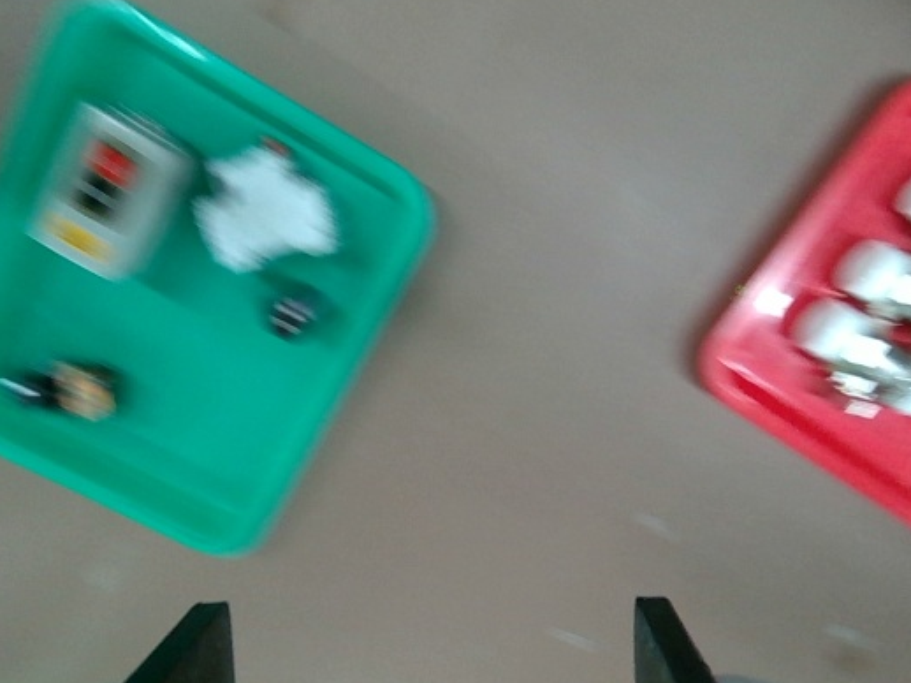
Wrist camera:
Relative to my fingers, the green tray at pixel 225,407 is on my left.
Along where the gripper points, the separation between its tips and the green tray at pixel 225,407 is 36.3cm.
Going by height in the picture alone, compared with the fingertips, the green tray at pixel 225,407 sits higher.
